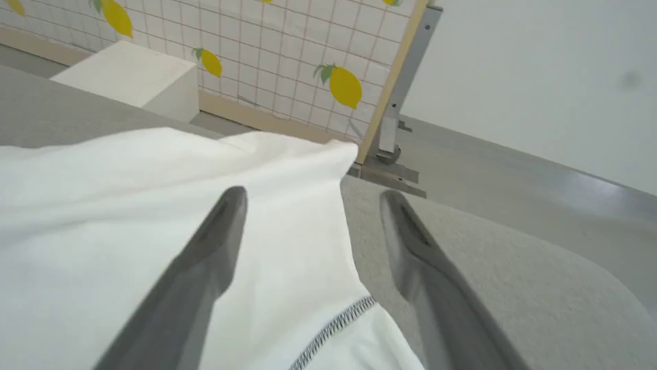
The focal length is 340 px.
The 3D distance between the spot at (x=395, y=351) and the spot at (x=427, y=207) comes to 16 centimeters.
The camera's distance to the spot at (x=519, y=205) comes out to 94 centimeters.
Of the spot at (x=310, y=310) and the spot at (x=648, y=349), the one in front from the camera's view is the spot at (x=310, y=310).
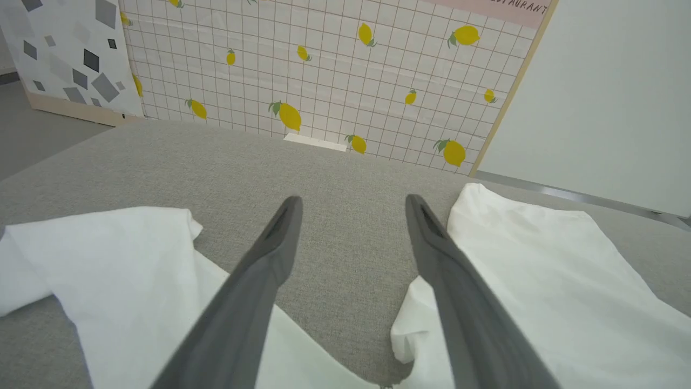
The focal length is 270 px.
The 3D distance between the spot at (x=346, y=211) and the spot at (x=131, y=341) comes to 20 centimeters.
The camera's distance to the spot at (x=344, y=262) comes out to 23 centimeters.
Of the spot at (x=216, y=52) and the spot at (x=156, y=228), the one in front from the camera's view is the spot at (x=156, y=228).
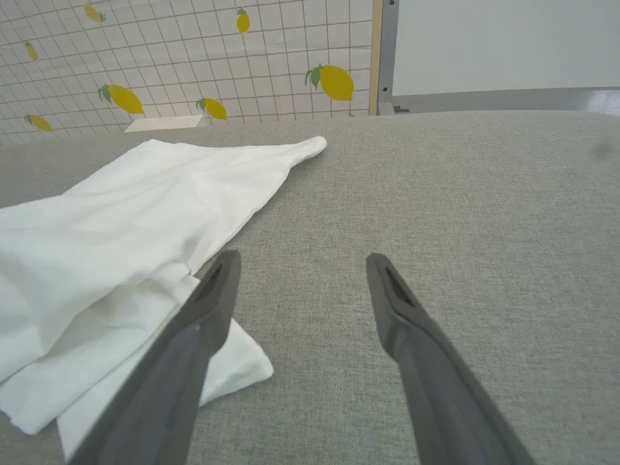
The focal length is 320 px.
The 3D distance between the spot at (x=512, y=102) and the spot at (x=234, y=403) comes to 111 centimeters.
The camera's distance to the spot at (x=512, y=102) comes out to 95 centimeters.
Of the spot at (x=535, y=162) and the spot at (x=143, y=416), the one in front from the camera's view is the spot at (x=143, y=416).
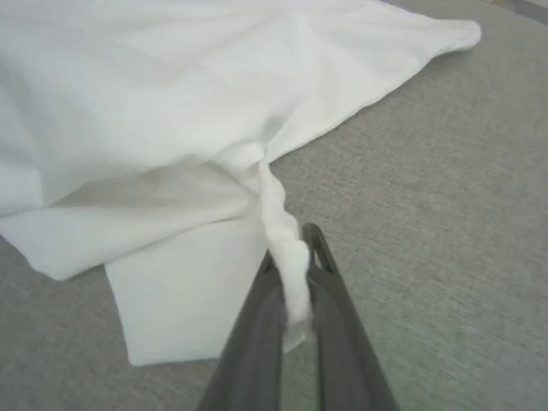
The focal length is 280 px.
The 3D distance between the spot at (x=351, y=84) and the spot at (x=116, y=222) comes to 14 centimeters.
The camera's distance to the spot at (x=95, y=250) comes out to 12 centimeters.
Of the spot at (x=152, y=249) and the spot at (x=351, y=84), the one in front from the camera's view is the spot at (x=152, y=249).
